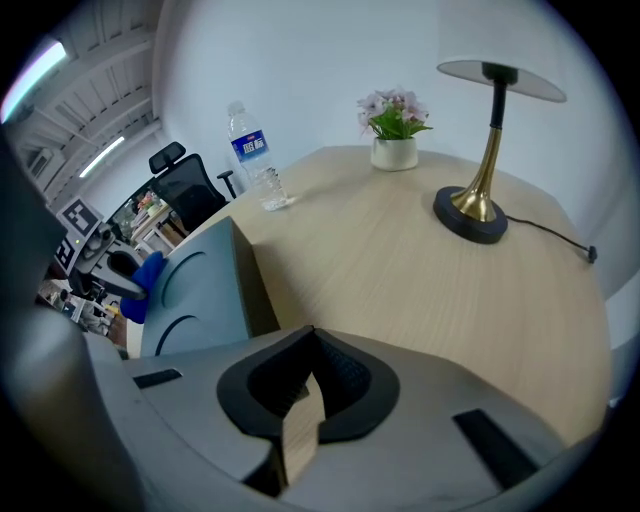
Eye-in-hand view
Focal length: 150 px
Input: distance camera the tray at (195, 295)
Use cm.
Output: 12.7 centimetres
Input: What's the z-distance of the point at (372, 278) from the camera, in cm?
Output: 16.9 centimetres
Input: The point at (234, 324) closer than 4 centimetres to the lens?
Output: No
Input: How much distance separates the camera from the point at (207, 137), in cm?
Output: 123.3 centimetres
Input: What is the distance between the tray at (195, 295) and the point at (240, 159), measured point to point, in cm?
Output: 24.5 centimetres
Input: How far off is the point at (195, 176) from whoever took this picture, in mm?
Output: 1052 millimetres
